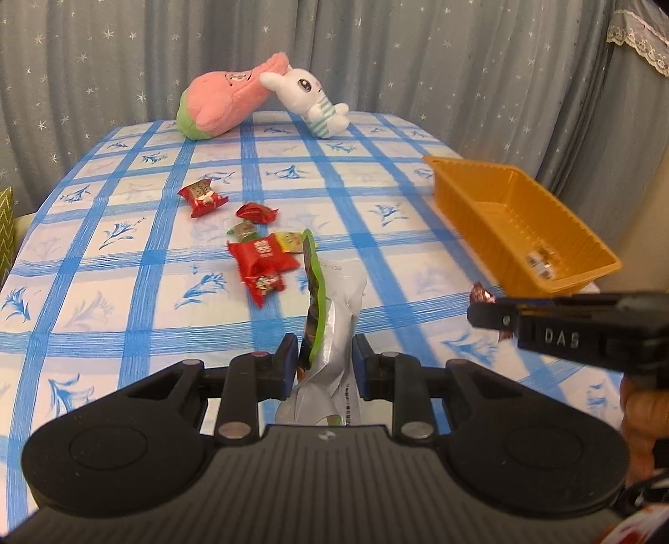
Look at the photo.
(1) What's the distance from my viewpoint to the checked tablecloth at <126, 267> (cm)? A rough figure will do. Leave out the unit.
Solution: 28
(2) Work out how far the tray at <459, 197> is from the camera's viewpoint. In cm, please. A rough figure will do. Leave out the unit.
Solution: 35
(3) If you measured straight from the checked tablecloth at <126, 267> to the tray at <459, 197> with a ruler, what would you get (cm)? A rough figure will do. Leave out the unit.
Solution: 39
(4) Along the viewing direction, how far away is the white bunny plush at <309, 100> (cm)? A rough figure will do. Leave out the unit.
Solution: 52
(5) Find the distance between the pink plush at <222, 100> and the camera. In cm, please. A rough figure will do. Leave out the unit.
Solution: 48
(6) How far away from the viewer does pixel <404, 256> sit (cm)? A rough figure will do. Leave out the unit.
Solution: 34
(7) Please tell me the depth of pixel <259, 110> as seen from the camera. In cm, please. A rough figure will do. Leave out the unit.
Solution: 71
